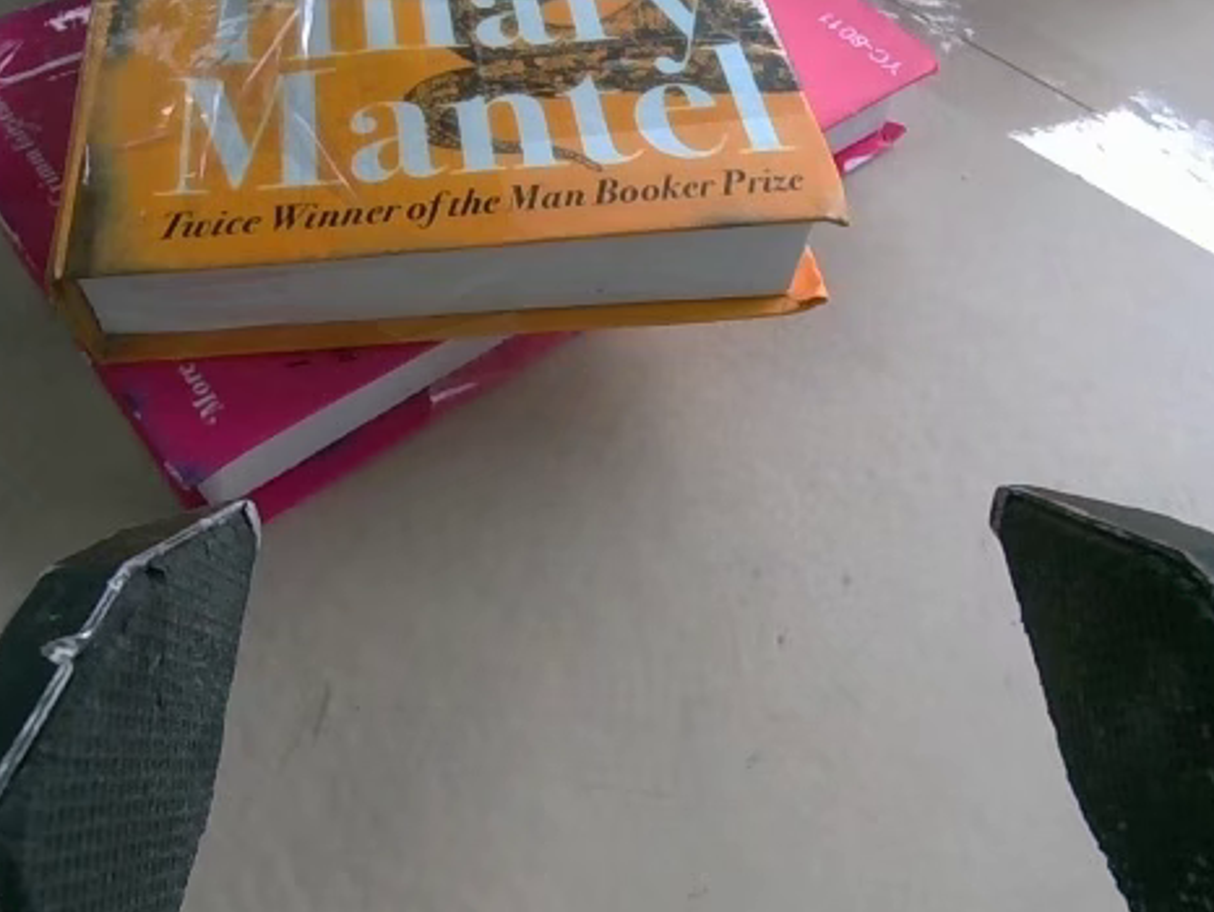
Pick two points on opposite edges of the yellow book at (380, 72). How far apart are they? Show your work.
Physical size: about 12.5 cm
Opposite edges: (84, 72), (790, 72)
Apparent size = 790 - 84 = 706 px
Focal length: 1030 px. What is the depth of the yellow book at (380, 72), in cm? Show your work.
Depth = focal length * physical size / apparent size = 1030 * 12.5 / 706 = 18.2 cm
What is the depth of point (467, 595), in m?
0.17
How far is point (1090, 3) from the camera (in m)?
0.31
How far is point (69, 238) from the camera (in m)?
0.16
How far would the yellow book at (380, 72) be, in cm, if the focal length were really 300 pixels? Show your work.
Depth = focal length * physical size / apparent size = 300 * 12.5 / 706 = 5.3 cm
